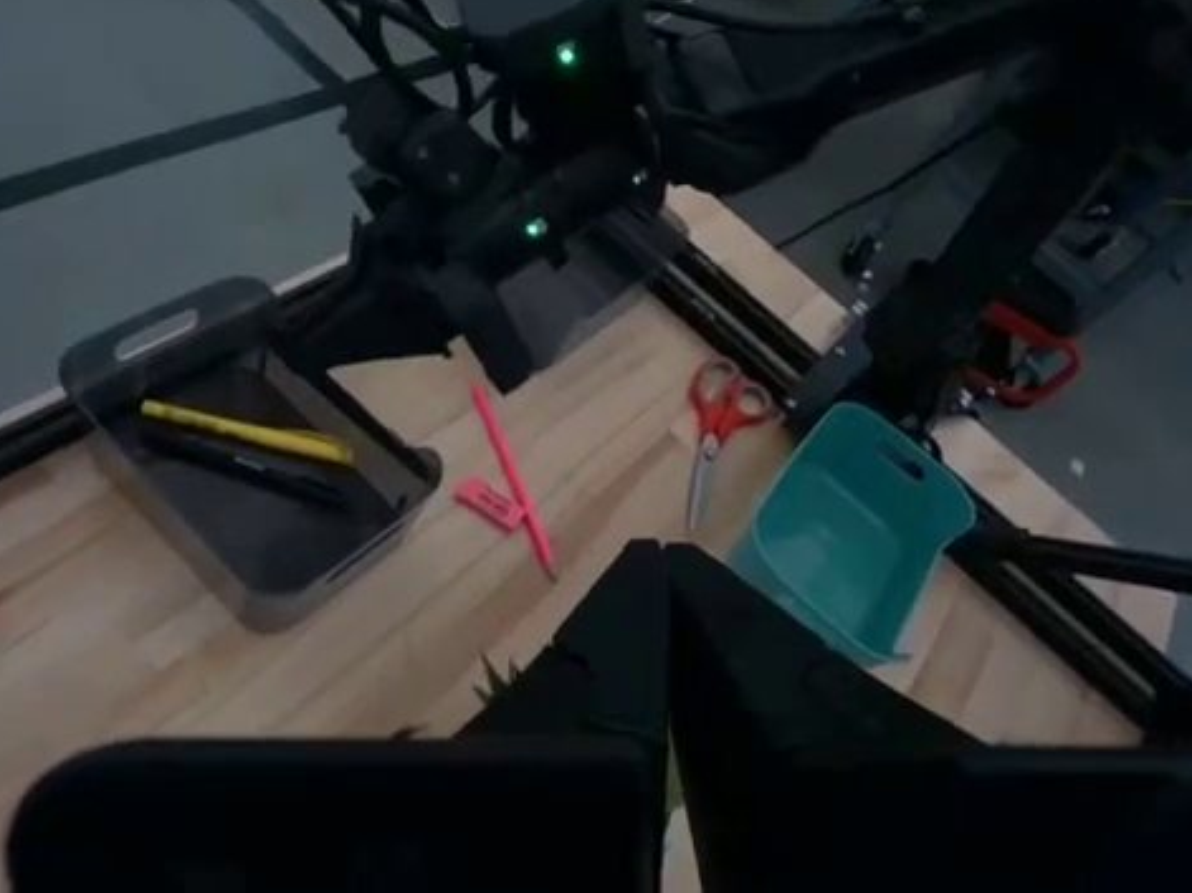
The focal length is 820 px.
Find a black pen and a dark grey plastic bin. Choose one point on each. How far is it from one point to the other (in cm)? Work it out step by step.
Black pen: at (180, 446), depth ≈ 53.0 cm
Dark grey plastic bin: at (277, 550), depth ≈ 52.0 cm
Offset in the image plane ≈ 9.4 cm
Depth offset = 53.0 - 52.0 = 1.0 cm
Total distance = sqrt(offset in the image plane^2 + depth offset^2) = sqrt(9.4^2 + 1.0^2) = 9.5 cm
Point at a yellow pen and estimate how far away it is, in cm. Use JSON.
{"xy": [312, 446], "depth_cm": 55.5}
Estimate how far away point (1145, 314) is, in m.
2.96
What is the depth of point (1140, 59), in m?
0.43
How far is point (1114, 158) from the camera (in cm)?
48.8
